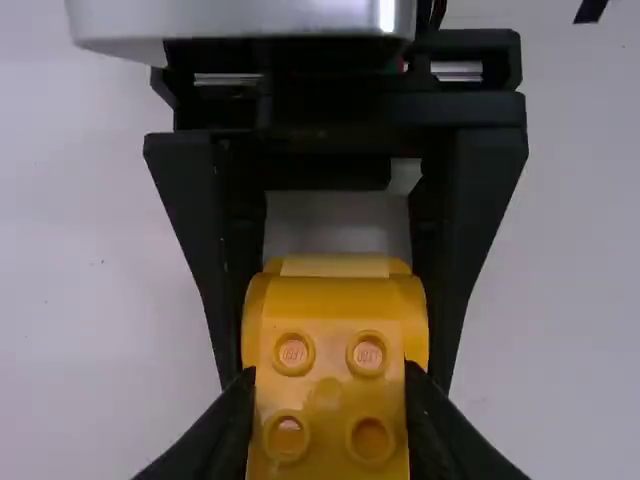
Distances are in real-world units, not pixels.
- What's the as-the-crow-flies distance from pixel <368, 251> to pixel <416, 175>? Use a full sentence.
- The actual distance between pixel <368, 251> and pixel <416, 175> is close to 1.6 inches.
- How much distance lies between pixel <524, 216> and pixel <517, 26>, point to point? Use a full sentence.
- Taking depth into account, pixel <524, 216> and pixel <517, 26> are 4.5 inches apart.
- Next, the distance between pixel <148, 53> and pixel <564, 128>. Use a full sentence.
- The real-world distance between pixel <148, 53> and pixel <564, 128> is approximately 7.1 inches.
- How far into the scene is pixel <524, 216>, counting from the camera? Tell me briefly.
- Pixel <524, 216> appears at a camera distance of 6.3 inches.
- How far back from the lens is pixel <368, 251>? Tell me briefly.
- The z-distance from the camera to pixel <368, 251> is 6.2 inches.
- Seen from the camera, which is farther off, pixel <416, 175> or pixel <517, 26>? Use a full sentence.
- Of pixel <416, 175> and pixel <517, 26>, the one with the larger depth is pixel <517, 26>.
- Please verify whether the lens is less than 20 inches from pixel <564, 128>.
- yep
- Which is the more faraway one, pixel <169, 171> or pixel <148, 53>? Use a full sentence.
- Comparing pixel <148, 53> and pixel <169, 171>, the more distant object is pixel <169, 171>.
